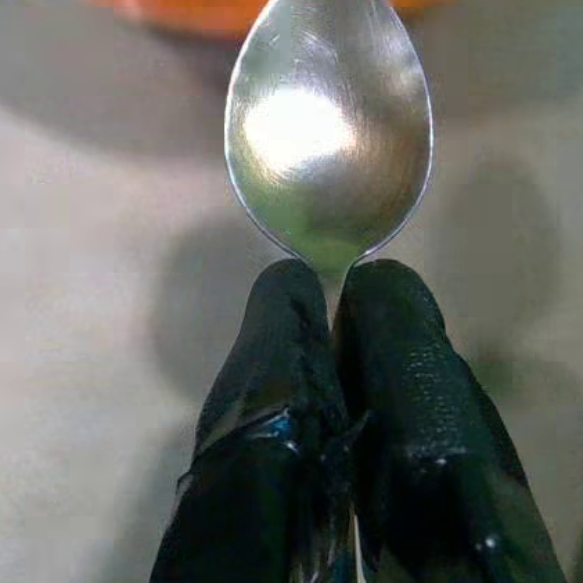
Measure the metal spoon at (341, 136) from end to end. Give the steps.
Actual size ≈ 4.8 cm
Endpoints: (251, 27), (409, 218)
Apparent size = √((409 − 251)² + (218 − 27)²) = 248 px
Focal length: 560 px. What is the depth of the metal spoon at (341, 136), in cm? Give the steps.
Distance from the camera = focal length × actual size ÷ apparent size = 560 × 4.8 ÷ 248 = 10.8 cm
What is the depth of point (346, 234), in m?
0.107
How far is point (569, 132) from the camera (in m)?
0.189
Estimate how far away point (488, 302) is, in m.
0.157
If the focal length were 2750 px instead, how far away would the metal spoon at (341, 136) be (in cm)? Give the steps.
Distance from the camera = focal length × actual size ÷ apparent size = 2750 × 4.8 ÷ 248 = 53.2 cm
